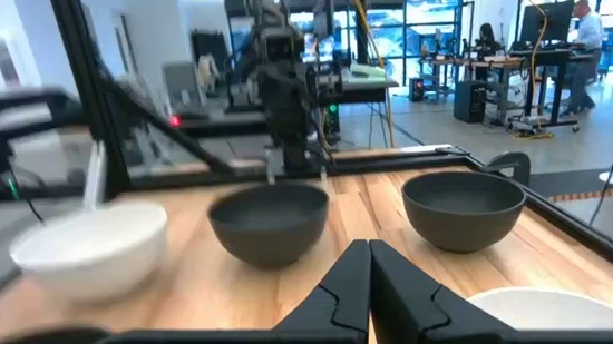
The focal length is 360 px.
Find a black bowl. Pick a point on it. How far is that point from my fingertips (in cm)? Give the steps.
Where the fingertips would meet: at (373, 252), depth ~ 10.9 cm
Black bowl: at (464, 205), depth ~ 52.2 cm
Forward = object depth - fingertip depth = 52.2 - 10.9 = 41.3 cm
Right of the fingertips ~ 17.2 cm
Down from the fingertips ~ 0.2 cm
Total distance = sqrt(forward**2 + right**2 + down**2) = sqrt(41.3**2 + 17.2**2 + 0.2**2) = 44.7 cm
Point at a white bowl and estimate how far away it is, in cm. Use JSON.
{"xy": [112, 256], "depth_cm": 35.8}
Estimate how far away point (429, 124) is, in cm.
468.3
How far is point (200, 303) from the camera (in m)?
0.389
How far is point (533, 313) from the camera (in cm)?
27.3
